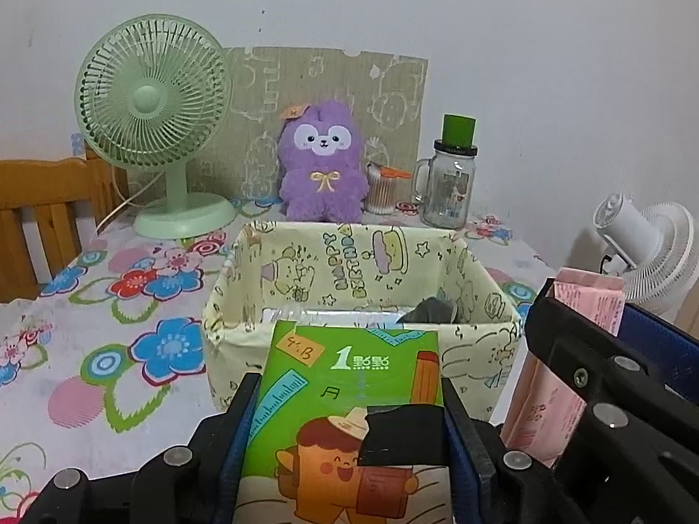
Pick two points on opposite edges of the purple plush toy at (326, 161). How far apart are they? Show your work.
Actual span: about 12.6 cm
Opposite edges: (282, 163), (361, 161)
Apparent span = sqrt((361 - 282)^2 + (163 - 161)^2) = 79 px
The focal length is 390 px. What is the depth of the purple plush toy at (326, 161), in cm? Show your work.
Depth = focal length * actual span / apparent span = 390 * 12.6 / 79 = 62.2 cm
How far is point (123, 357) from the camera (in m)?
0.306
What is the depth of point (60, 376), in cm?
27.0
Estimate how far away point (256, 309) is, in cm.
33.0
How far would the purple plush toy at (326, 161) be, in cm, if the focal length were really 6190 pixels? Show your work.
Depth = focal length * actual span / apparent span = 6190 * 12.6 / 79 = 987.3 cm
